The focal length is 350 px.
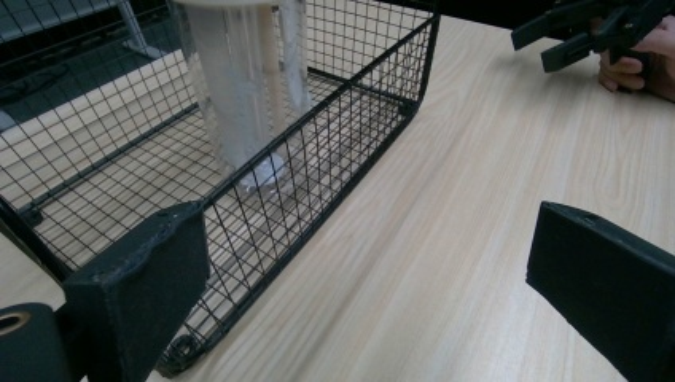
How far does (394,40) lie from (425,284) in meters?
0.386

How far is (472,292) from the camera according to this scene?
232mm

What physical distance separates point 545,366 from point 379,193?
0.162 m

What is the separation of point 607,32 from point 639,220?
7.06 inches

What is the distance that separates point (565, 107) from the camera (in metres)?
0.377

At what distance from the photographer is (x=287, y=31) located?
189mm

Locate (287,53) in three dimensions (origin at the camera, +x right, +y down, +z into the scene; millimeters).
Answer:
(-29, -79, 198)

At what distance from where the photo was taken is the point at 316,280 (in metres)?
0.239

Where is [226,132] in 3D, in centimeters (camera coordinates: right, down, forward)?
(-7.2, -3.8, 22.5)

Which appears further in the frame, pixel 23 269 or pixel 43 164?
pixel 43 164

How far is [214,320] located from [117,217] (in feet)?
0.429

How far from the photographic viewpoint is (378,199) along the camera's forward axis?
29.0 centimetres

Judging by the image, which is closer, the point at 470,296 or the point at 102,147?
the point at 470,296

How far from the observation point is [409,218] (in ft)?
0.904

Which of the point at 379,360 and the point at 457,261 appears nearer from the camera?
the point at 379,360

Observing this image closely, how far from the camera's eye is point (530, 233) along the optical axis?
26.5 centimetres

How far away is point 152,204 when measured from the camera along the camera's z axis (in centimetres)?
28.5

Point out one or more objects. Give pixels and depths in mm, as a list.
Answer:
- container (239, 88): 198 mm
